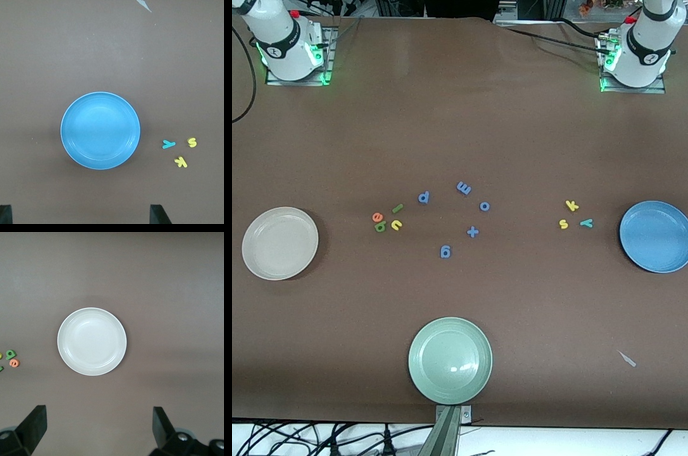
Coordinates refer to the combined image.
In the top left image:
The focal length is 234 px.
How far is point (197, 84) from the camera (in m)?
0.584
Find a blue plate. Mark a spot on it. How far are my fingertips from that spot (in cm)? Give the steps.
Where the fingertips would meet: at (81, 210), depth ≈ 16.4 cm
Blue plate: at (101, 131), depth ≈ 60.0 cm
Forward = object depth - fingertip depth = 60.0 - 16.4 = 43.6 cm
Right of the fingertips ≈ 2.3 cm
Down from the fingertips ≈ -3.9 cm
Distance = √(forward² + right² + down²) = √(43.6² + 2.3² + (-3.9)²) = 43.8 cm
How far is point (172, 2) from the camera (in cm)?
55.3
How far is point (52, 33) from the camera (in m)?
0.566
